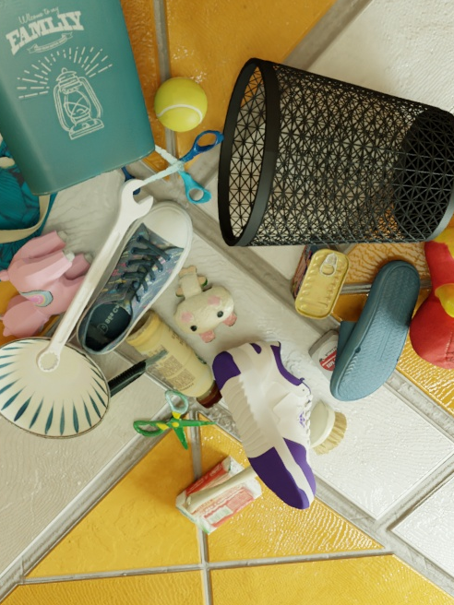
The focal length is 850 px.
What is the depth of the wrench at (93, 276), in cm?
107.9
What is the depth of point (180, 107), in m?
1.00
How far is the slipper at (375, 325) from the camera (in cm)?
117.8
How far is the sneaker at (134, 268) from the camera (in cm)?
110.9
